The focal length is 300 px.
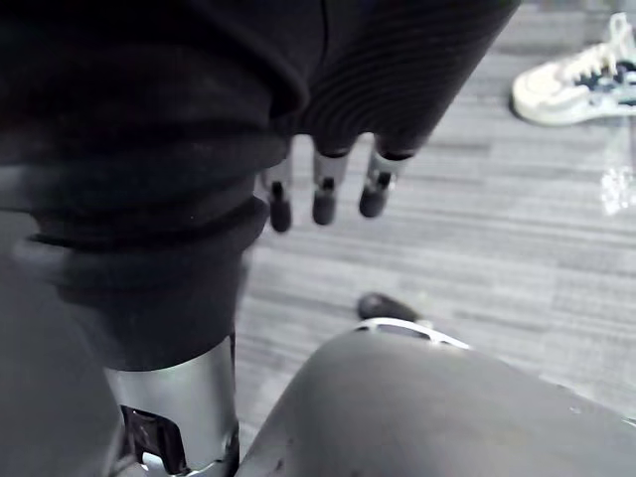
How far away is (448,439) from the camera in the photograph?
0.121 meters

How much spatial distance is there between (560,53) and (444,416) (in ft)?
2.163

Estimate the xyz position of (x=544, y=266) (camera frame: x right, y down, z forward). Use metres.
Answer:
(0.365, 0.026, 0.468)

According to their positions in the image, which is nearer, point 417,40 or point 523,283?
point 417,40

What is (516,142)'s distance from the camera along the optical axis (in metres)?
0.501

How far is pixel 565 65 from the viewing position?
0.450 metres

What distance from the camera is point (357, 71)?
0.214ft

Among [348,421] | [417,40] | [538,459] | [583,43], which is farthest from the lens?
[583,43]

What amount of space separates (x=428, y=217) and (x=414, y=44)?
0.500 m

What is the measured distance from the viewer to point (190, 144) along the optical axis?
0.161 feet

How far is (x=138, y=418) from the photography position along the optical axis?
0.214 feet

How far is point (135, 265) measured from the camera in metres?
0.051

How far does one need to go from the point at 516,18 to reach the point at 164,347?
75.0 cm

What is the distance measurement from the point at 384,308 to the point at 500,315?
0.587 ft

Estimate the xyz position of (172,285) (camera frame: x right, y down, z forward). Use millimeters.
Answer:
(-26, 7, 56)

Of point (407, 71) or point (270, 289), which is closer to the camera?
point (407, 71)

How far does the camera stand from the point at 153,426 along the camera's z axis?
0.067 m
